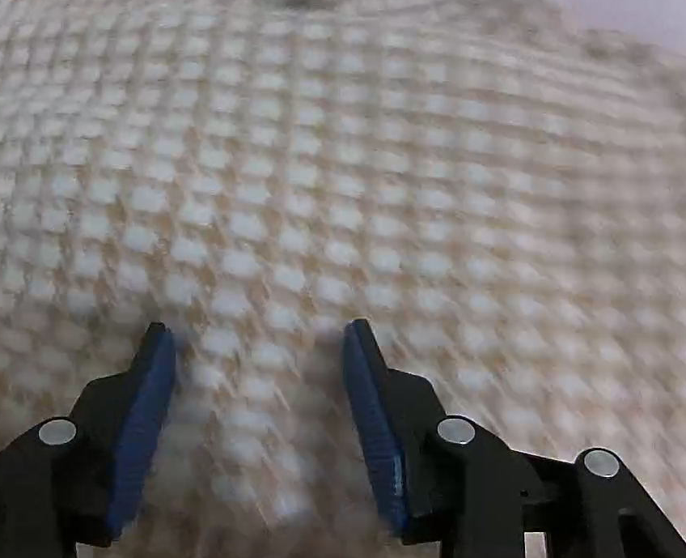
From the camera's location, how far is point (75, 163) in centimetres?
12.3

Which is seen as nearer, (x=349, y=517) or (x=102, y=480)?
(x=102, y=480)

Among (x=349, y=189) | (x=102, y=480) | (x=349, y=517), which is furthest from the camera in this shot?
(x=349, y=189)

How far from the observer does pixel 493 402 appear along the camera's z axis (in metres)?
0.115

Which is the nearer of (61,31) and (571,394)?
(571,394)

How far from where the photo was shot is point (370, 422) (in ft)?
0.302

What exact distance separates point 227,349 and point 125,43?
10.8cm

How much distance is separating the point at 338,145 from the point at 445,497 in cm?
9.8

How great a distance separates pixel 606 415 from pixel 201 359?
10.4 centimetres

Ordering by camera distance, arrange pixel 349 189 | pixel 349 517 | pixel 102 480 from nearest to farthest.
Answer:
1. pixel 102 480
2. pixel 349 517
3. pixel 349 189

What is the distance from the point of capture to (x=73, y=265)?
11.7cm

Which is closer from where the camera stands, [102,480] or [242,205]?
[102,480]

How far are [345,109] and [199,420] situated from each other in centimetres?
9.4

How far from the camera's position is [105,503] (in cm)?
6.3

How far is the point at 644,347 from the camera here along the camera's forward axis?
121 mm

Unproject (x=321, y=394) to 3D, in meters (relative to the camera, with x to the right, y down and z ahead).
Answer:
(-0.005, 0.027, 0.115)

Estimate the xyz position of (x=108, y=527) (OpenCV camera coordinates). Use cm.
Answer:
(-3.3, 3.8, 6.2)

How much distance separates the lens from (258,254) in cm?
12.2

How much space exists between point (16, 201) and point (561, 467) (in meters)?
0.150

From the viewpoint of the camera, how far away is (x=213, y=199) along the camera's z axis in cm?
12.5

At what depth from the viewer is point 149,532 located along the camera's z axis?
101mm

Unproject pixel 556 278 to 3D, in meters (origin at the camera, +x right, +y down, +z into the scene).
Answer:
(0.059, 0.001, 0.128)

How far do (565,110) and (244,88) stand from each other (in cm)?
10.0
